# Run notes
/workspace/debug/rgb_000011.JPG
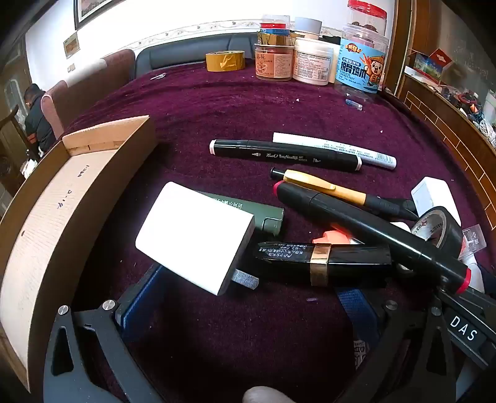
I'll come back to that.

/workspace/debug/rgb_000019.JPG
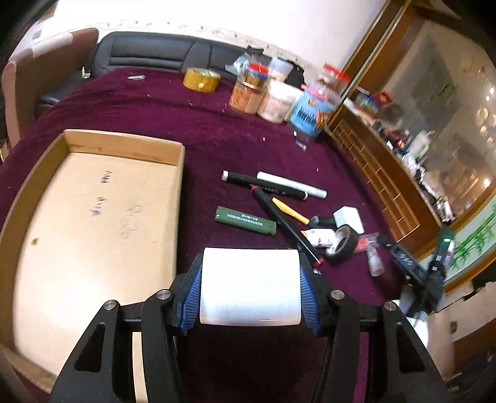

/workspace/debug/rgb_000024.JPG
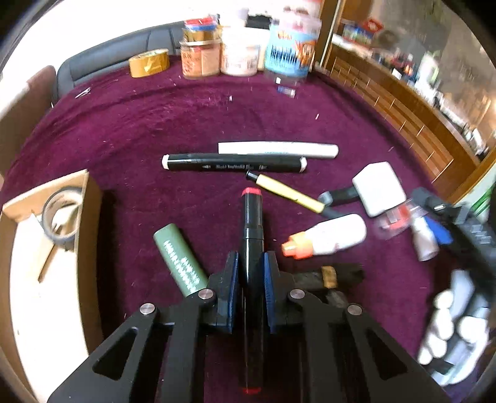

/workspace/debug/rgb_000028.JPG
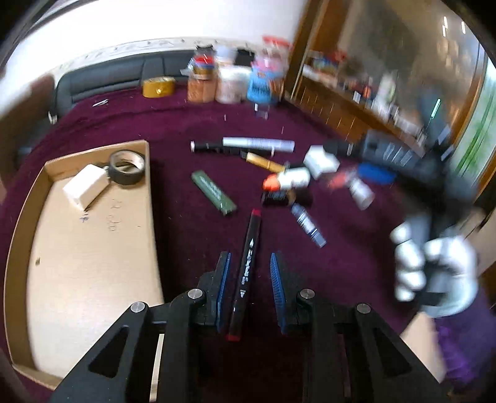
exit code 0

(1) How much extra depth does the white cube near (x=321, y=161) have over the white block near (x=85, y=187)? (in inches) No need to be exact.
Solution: 5
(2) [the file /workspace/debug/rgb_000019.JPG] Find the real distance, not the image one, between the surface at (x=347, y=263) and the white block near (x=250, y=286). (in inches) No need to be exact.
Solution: 10
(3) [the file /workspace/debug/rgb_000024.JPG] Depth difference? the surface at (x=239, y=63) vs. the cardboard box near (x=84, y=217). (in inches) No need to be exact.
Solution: 8
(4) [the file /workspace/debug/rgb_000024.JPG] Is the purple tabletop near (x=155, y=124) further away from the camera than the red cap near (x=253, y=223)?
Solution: Yes.
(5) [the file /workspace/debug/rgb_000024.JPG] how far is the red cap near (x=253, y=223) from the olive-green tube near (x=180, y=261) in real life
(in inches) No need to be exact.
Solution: 2
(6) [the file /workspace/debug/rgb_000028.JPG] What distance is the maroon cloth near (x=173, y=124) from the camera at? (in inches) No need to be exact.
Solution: 14
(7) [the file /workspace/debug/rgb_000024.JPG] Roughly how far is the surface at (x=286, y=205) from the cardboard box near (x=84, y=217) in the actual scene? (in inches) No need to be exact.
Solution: 7
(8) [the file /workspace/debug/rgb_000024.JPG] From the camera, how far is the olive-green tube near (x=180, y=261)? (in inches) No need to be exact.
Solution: 5
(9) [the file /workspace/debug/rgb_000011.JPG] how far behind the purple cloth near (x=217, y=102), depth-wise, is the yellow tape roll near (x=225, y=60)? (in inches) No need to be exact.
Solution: 4
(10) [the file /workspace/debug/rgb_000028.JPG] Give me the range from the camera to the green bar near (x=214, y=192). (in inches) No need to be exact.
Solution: 9
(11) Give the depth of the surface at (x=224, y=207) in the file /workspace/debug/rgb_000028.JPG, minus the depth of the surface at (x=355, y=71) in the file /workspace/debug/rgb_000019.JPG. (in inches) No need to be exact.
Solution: -34
